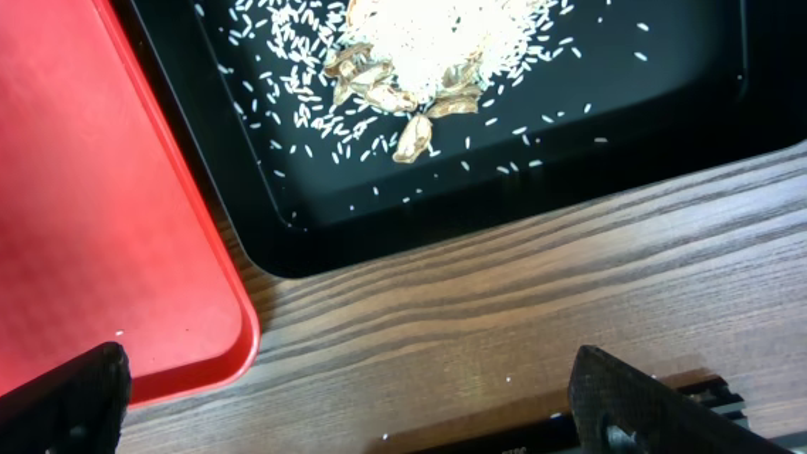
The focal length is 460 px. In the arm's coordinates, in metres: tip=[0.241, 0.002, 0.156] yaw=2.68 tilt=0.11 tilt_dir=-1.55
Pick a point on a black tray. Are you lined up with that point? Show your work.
Black tray: at (698, 108)
Going straight down, the gripper lands at: (366, 165)
Offset right in the image: about 0.163 m
Offset up in the image: about 0.033 m
Image right, in the arm's axes = (cos(yaw), sin(yaw)) = (cos(2.68), sin(2.68)) = (-0.895, 0.445)
Image up, in the arm's axes = (-sin(yaw), cos(yaw)) = (-0.445, -0.895)
Move = offset right * image right + offset up * image up = 0.163 * (-0.895, 0.445) + 0.033 * (-0.445, -0.895) = (-0.161, 0.043) m
New position = tip + move = (0.241, 0.002) + (-0.161, 0.043) = (0.080, 0.045) m
Distance to move = sqrt((-0.161)^2 + 0.043^2) = 0.167 m
Lined up (within 0.02 m)? 0.167 >= 0.02, so no
